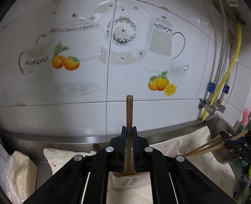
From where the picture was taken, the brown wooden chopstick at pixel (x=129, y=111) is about 110 millimeters away.
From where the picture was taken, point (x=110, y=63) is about 201 millimeters away.
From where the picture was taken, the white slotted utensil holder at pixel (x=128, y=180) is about 173 millimeters away.
